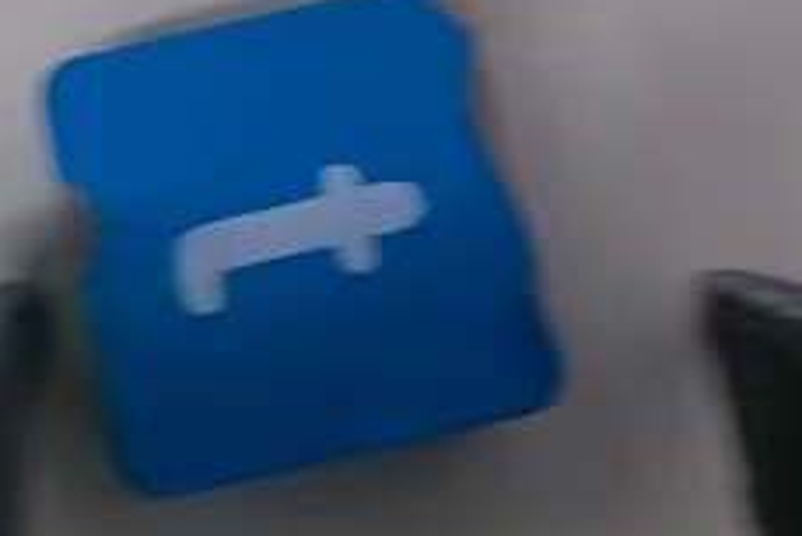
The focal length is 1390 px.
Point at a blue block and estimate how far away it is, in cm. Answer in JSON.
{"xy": [313, 264], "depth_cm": 9.9}
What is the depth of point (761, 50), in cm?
10.8
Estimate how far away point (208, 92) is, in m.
0.101
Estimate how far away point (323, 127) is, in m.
0.100
